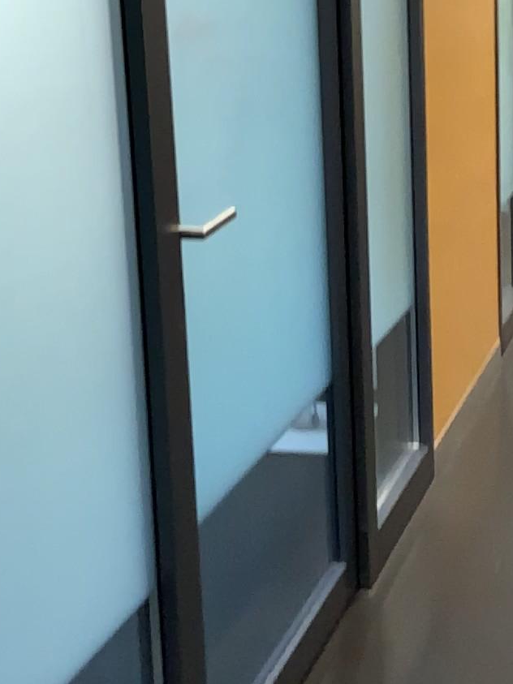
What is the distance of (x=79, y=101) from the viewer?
1.67 metres

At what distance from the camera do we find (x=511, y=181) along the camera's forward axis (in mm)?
4554

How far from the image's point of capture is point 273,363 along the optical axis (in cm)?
253

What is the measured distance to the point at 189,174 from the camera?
6.64 ft

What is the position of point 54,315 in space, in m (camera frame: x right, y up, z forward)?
(-0.25, 0.04, 1.65)

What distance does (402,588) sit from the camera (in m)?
2.96

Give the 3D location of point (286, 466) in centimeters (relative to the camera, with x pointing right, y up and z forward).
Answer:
(9, -34, 364)

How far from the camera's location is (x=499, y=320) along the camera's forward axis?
15.1ft

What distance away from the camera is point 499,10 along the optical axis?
419cm

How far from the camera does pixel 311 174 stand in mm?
2638

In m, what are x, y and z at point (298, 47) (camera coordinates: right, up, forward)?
(0.08, 0.58, 2.52)

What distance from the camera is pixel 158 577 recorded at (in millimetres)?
1955
